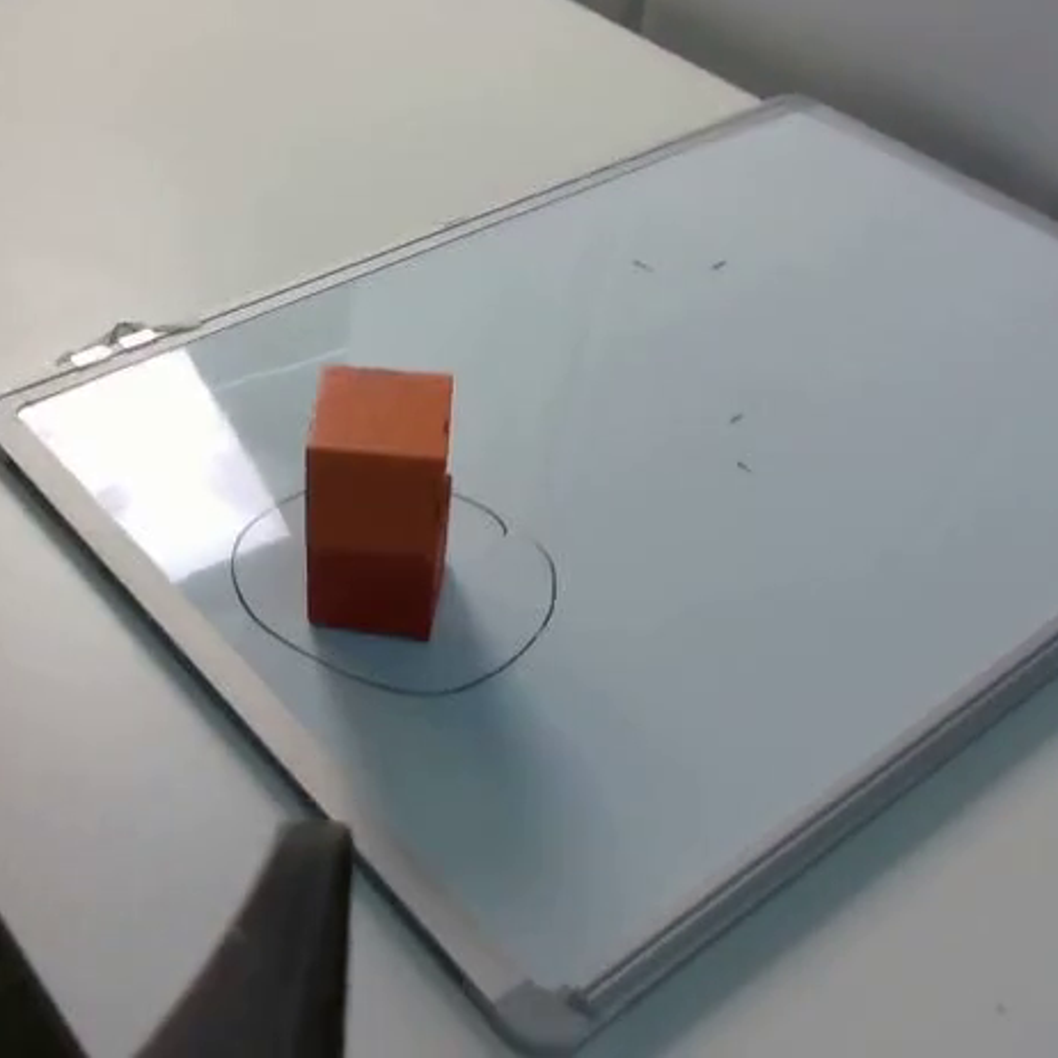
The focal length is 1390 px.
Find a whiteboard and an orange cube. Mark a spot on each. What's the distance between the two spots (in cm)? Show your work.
Whiteboard: at (761, 360), depth ≈ 70.9 cm
Orange cube: at (381, 422), depth ≈ 49.5 cm
Difference in the image plane ≈ 20.3 cm
Depth difference = 70.9 − 49.5 = 21.4 cm
Straight-line distance = √(difference in the image plane² + depth difference²) = √(20.3² + 21.4²) = 29.5 cm
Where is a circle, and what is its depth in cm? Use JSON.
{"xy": [498, 598], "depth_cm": 57.5}
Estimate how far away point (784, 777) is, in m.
0.517
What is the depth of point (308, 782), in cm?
50.2
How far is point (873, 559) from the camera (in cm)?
60.4
